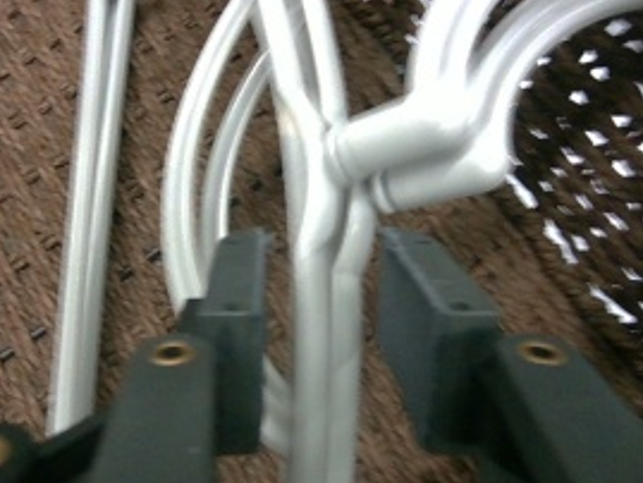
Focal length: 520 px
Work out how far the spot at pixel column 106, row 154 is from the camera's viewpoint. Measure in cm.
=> 18.9cm.
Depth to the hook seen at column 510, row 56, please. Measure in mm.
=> 91mm.
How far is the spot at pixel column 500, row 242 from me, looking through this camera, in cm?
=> 19.8cm.
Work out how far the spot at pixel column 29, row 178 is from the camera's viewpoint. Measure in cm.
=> 18.8cm.
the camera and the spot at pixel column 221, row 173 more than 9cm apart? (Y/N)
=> Y.
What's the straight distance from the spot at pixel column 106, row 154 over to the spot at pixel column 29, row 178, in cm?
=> 3.1cm.
